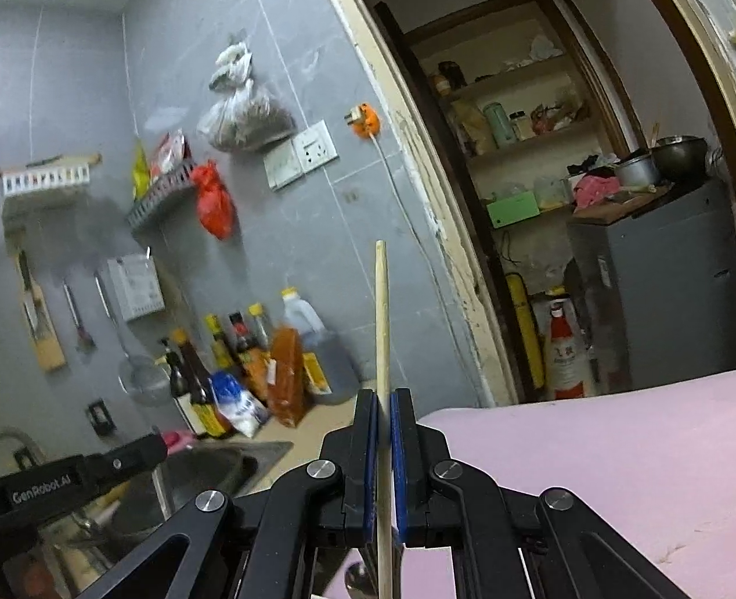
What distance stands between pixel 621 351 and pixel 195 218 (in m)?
1.336

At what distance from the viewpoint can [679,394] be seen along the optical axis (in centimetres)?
28.2

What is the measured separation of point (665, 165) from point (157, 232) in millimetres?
1572

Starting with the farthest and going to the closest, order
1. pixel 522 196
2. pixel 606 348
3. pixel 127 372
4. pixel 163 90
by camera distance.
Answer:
pixel 522 196 > pixel 606 348 > pixel 163 90 > pixel 127 372

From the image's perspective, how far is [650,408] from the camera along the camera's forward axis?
0.293 metres

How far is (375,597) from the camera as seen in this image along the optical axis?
4.50 inches

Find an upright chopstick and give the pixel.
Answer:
(381,326)

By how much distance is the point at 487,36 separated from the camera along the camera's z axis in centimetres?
152.5

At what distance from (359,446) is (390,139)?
63.8 cm

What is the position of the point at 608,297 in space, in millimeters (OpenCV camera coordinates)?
(766, -12, 957)

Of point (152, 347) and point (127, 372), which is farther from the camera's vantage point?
point (152, 347)

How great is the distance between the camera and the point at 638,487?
21.3 cm

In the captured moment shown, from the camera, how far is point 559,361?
1.446 meters

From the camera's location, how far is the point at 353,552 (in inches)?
11.78

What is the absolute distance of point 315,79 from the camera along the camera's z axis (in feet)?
2.097

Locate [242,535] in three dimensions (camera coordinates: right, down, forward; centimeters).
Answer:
(-2.8, 5.1, 6.2)

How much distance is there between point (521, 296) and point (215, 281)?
129.5 centimetres

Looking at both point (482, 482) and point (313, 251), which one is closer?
point (482, 482)
